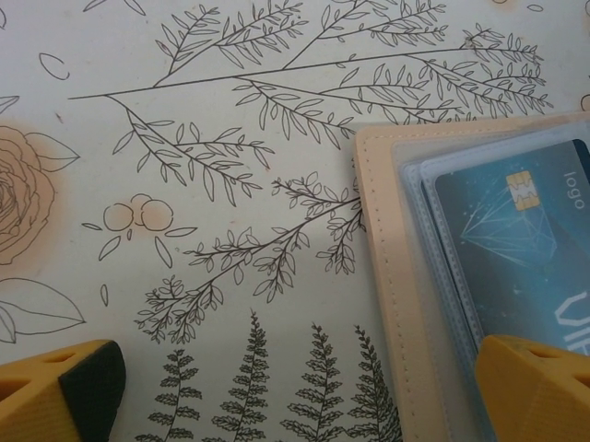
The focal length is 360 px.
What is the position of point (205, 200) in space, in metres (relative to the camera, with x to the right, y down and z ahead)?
(-0.025, -0.006, 0.107)

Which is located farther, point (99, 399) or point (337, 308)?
point (337, 308)

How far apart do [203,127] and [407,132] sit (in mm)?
63

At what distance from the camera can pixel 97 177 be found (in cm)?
10.4

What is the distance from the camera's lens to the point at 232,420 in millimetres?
99

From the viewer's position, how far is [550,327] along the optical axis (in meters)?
0.102

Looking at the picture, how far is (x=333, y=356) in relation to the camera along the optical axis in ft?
0.342

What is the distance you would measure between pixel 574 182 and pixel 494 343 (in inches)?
2.38

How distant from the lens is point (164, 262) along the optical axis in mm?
103

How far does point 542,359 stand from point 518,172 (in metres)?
0.056

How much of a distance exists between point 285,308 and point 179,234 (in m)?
0.037

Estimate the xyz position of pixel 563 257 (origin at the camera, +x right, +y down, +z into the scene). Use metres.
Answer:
(0.080, 0.011, 0.105)

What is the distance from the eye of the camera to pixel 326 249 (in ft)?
0.356

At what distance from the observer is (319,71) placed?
0.384 feet

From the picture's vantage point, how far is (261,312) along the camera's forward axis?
0.104 meters
